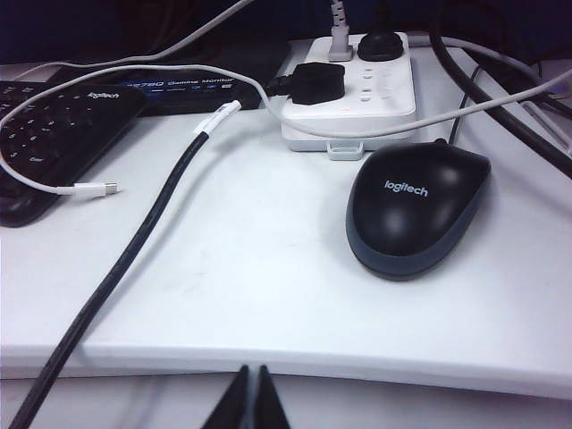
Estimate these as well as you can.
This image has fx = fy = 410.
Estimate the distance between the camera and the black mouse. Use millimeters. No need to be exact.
187 millimeters
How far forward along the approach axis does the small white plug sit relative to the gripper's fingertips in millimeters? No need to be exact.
170 millimeters
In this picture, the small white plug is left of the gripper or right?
Left
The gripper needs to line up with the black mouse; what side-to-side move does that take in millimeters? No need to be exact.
64 millimeters right
